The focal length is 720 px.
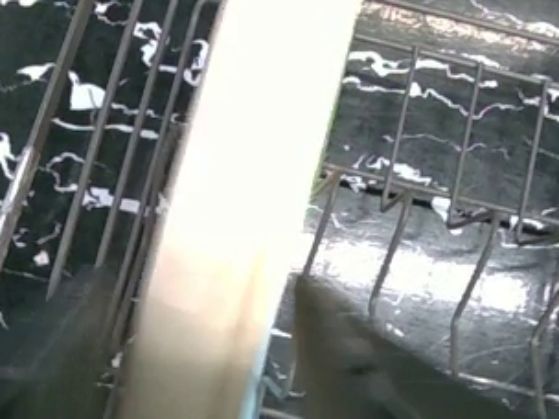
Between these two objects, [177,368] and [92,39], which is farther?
[92,39]

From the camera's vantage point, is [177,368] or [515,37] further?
[515,37]

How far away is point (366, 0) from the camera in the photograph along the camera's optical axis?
1.164ft

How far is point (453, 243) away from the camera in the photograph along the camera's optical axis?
34.2 cm

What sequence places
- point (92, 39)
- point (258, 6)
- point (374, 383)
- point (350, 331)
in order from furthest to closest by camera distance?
point (92, 39)
point (258, 6)
point (350, 331)
point (374, 383)

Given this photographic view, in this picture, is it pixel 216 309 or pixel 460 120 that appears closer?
pixel 216 309

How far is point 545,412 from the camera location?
1.099 feet

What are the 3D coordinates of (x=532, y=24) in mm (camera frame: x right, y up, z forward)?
(122, 90, 360)

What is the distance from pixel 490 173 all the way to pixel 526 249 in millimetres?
39

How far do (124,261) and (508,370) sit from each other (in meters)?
0.18

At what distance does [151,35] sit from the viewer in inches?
13.56

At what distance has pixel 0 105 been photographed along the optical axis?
33.4 centimetres

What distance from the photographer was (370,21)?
35.4cm

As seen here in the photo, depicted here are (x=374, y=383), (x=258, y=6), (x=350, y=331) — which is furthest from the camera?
(x=258, y=6)

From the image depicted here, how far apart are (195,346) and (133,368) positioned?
0.01m

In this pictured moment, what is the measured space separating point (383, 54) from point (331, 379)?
26.3 cm

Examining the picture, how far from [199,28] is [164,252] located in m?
0.24

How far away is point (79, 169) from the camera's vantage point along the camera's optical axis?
0.33 metres

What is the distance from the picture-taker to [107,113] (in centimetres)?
33.5

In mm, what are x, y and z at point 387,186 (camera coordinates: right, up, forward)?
(49, 11, 338)

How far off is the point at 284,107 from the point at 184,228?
0.092 ft

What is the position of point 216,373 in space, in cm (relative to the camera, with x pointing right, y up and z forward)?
(-1.1, -2.9, 12.5)

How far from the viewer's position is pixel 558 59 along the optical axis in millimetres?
359
